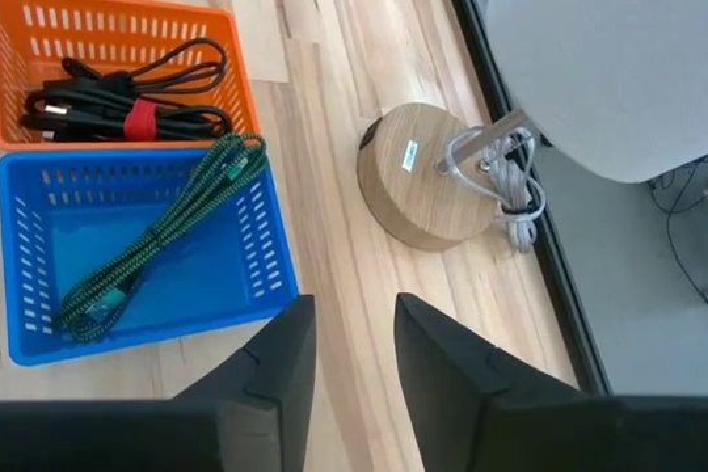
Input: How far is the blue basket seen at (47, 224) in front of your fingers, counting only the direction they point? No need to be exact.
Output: 16 centimeters
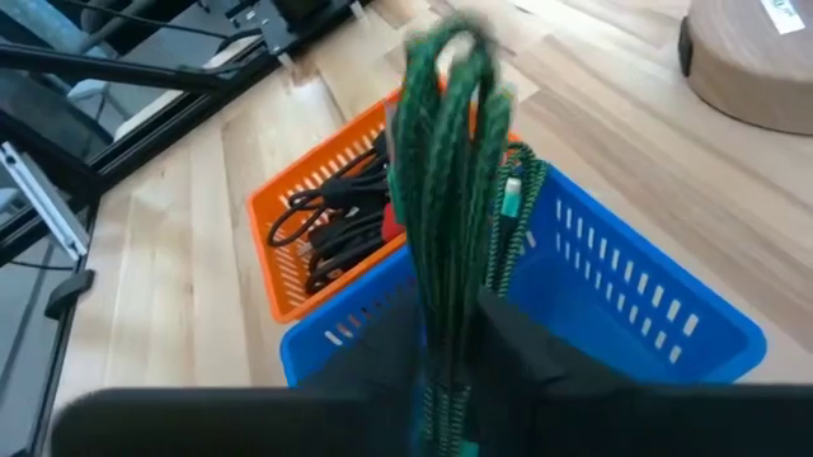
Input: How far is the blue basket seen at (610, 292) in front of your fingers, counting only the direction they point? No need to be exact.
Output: 7 centimeters
